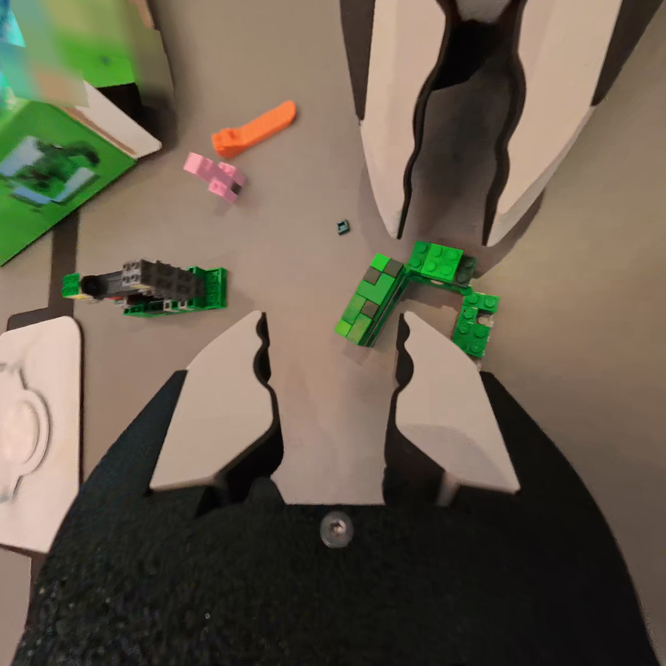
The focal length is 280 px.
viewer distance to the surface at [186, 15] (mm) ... 271
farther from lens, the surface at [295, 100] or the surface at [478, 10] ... surface at [295, 100]
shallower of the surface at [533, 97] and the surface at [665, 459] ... surface at [533, 97]
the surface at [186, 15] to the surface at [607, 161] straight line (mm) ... 378
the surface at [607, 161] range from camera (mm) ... 144
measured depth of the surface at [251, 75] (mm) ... 236
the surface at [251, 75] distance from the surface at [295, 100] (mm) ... 56
